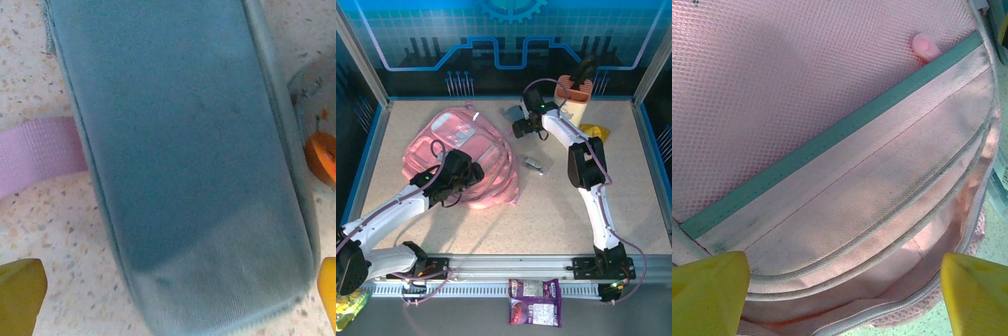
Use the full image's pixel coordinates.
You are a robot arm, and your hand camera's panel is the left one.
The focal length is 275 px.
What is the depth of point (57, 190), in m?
0.128
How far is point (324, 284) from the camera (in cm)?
9.1
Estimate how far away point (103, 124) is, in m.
0.100
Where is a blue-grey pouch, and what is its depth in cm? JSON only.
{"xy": [183, 140], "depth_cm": 10.0}
